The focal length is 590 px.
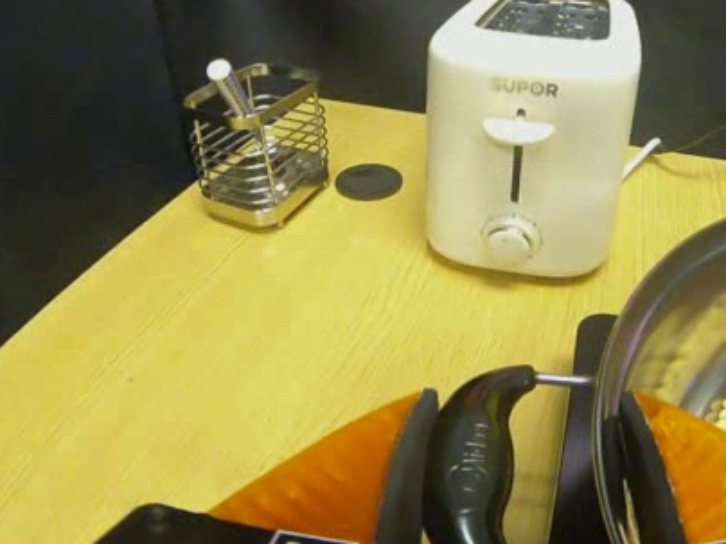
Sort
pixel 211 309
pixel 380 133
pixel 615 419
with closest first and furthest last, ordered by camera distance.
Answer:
pixel 615 419 → pixel 211 309 → pixel 380 133

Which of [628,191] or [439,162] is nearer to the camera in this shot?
[439,162]

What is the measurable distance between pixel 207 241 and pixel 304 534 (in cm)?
33.7

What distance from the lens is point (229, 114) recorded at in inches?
13.80

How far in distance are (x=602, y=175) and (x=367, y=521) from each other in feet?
0.867

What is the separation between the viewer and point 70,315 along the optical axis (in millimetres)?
345

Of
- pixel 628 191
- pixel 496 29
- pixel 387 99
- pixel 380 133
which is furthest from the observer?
pixel 387 99

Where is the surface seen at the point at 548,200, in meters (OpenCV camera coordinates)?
(0.104, -0.045, 0.307)

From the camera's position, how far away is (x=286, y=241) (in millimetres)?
403

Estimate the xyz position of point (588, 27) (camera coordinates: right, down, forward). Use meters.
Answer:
(0.136, -0.173, 0.307)

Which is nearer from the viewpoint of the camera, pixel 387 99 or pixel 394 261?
pixel 394 261

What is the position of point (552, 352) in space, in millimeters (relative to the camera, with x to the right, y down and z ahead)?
(102, 54, 307)

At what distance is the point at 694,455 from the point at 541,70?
22.5cm

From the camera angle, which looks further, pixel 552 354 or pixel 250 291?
pixel 250 291

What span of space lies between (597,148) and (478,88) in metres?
0.074

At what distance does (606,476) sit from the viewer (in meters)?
0.118

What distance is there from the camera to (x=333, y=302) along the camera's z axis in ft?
1.159

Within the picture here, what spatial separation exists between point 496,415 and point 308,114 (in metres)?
0.339

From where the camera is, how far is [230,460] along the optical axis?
0.870 ft

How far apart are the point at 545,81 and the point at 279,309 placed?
21.3 cm

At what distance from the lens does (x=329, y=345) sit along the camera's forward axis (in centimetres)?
32.5

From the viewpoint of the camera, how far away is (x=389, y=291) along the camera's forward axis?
35.8 centimetres

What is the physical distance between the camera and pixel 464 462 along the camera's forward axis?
0.122m
